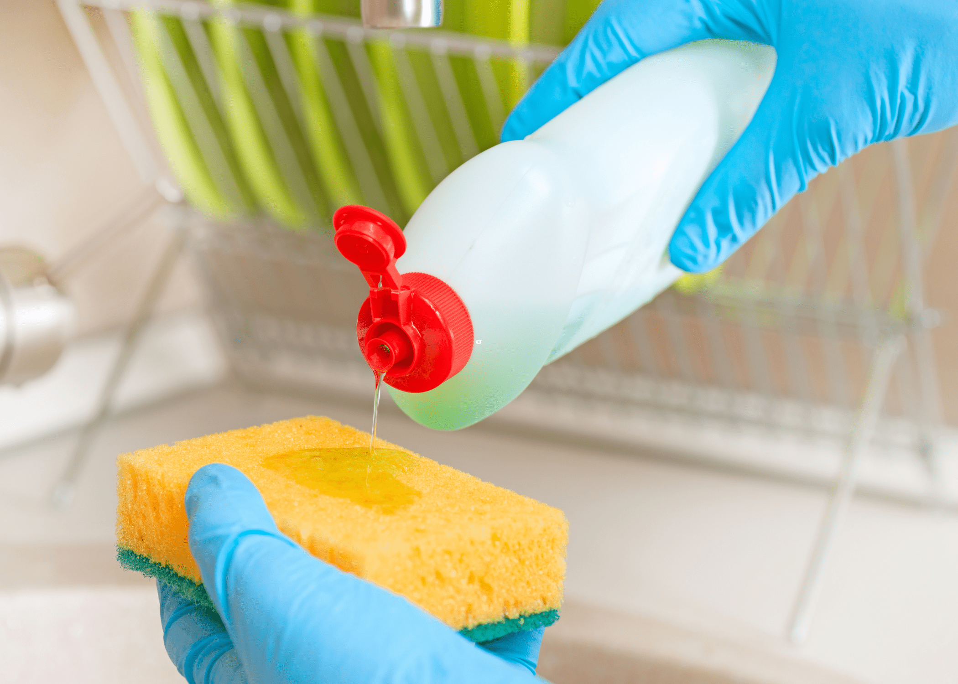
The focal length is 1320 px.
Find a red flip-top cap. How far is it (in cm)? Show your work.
Pixel: (401, 307)
Edge pixels: (350, 207), (442, 381)
Size in the image = √((442 − 350)² + (381 − 207)²) = 197 px
True size ≈ 3.9 cm
Depth = focal length × true size / size in the image = 1320 × 3.9 / 197 = 26.1 cm
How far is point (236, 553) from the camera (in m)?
0.264
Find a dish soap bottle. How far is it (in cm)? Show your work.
Pixel: (548, 235)
Edge pixels: (376, 369), (767, 47)
Size in the image = √((767 − 376)² + (369 − 47)²) = 507 px
True size ≈ 11.0 cm
Depth = focal length × true size / size in the image = 1320 × 11.0 / 507 = 28.6 cm
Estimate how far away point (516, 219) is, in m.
0.276
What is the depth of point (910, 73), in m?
0.333
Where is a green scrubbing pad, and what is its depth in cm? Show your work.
Pixel: (205, 600)
Edge pixels: (117, 557), (558, 619)
Size in the image = √((558 − 117)² + (619 − 557)²) = 445 px
True size ≈ 10.0 cm
Depth = focal length × true size / size in the image = 1320 × 10.0 / 445 = 29.7 cm
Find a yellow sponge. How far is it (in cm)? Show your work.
Pixel: (362, 519)
Edge pixels: (121, 469), (561, 565)
Size in the image = √((561 − 121)² + (565 − 469)²) = 450 px
True size ≈ 9.8 cm
Depth = focal length × true size / size in the image = 1320 × 9.8 / 450 = 28.7 cm
